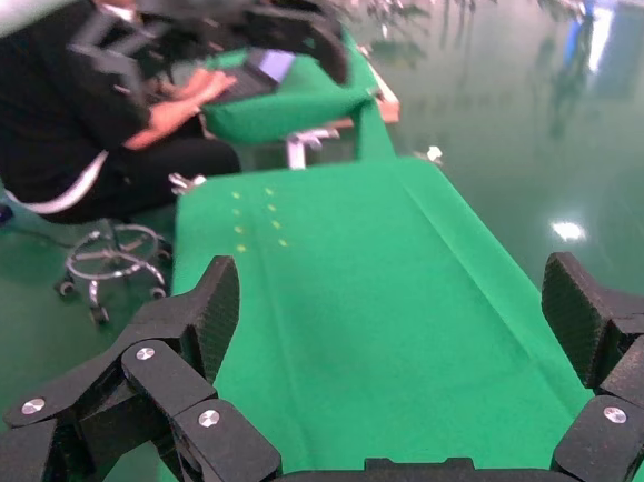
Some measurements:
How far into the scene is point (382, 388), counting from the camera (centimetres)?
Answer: Roughly 60.8 centimetres.
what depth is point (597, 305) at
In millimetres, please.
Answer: 112 millimetres from the camera.
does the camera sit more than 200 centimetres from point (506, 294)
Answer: no
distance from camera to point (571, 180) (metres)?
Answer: Roughly 1.841 metres.
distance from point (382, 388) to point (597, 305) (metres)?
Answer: 0.524 metres
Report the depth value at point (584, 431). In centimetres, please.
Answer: Maybe 7.5 centimetres.
